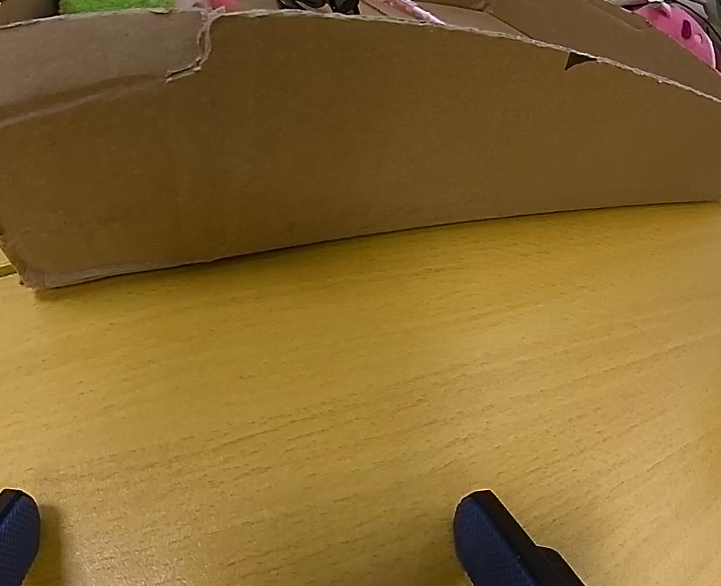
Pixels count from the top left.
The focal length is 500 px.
* **distance from camera to the spot at pixel <439, 68>:** 12 centimeters.
* **the spot at pixel <423, 390> → the spot at pixel <181, 396> length:** 7 centimeters.
* **the spot at pixel <181, 396> distance from viewpoint:** 13 centimeters.
